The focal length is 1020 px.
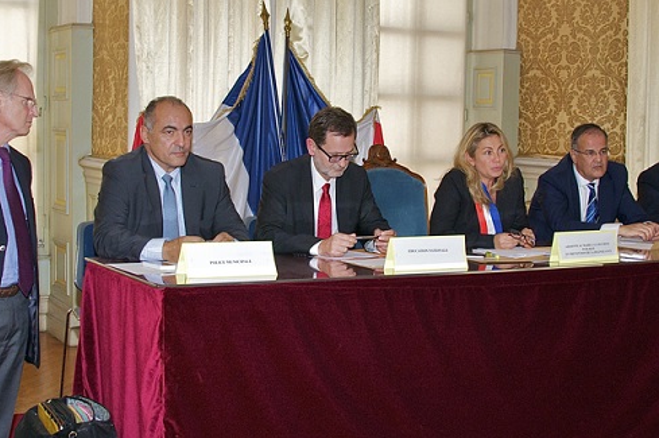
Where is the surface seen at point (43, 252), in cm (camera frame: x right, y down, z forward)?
(-187, 22, 672)

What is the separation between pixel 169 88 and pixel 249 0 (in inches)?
27.3

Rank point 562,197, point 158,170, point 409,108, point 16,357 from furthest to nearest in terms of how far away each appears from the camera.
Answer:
point 409,108, point 562,197, point 158,170, point 16,357

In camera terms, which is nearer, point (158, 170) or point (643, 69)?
point (158, 170)

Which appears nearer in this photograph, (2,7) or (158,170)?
(158,170)

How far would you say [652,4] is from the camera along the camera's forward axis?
650 cm

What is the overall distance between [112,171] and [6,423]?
3.11 ft

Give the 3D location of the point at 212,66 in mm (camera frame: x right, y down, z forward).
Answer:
(-644, -838, 5595)

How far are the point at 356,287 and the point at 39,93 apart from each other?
4124 mm

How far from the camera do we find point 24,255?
3.06 m

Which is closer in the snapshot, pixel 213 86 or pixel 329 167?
pixel 329 167

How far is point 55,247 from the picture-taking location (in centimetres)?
664

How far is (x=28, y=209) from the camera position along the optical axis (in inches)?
123

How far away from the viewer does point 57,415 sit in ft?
10.2

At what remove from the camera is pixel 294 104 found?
19.3 ft

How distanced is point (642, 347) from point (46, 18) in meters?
4.45

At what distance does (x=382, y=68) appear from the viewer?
7.49 meters

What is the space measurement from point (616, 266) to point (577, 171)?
1.04m

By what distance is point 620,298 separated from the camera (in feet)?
11.8

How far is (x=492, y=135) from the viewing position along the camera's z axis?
4.30m

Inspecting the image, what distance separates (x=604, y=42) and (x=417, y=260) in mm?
4310

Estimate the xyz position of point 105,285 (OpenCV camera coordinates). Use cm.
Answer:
(-71, 21, 328)

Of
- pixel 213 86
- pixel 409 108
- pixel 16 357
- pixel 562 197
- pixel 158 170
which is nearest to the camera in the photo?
pixel 16 357
